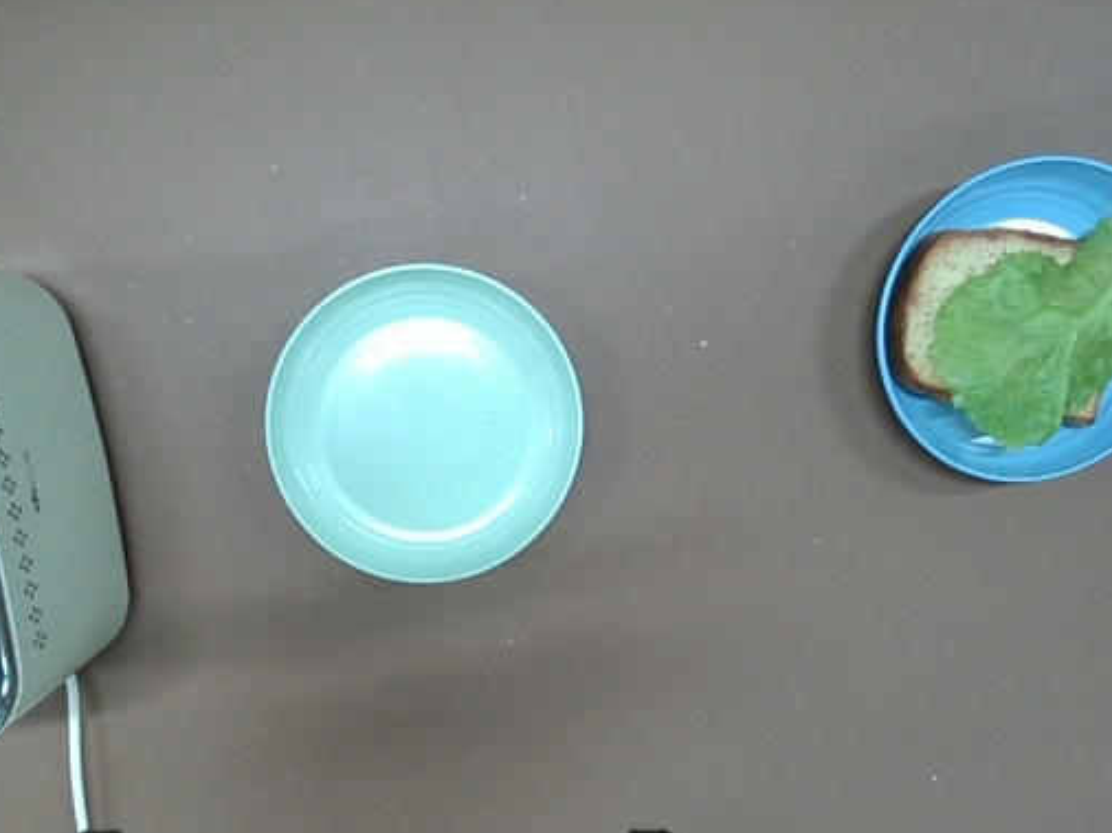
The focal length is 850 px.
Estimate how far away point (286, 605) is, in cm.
58.0
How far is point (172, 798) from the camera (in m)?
0.603
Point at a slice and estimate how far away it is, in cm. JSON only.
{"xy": [950, 258], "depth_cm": 52.3}
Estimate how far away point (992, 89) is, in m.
0.529
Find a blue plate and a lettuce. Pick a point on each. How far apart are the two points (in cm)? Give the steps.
Blue plate: pixel (423, 407), depth ≈ 55.1 cm
Lettuce: pixel (1029, 346), depth ≈ 50.3 cm
Offset in the image plane ≈ 36.4 cm
Depth offset = 55.1 − 50.3 = 4.8 cm
Distance = √(offset in the image plane² + depth offset²) = √(36.4² + 4.8²) = 36.7 cm
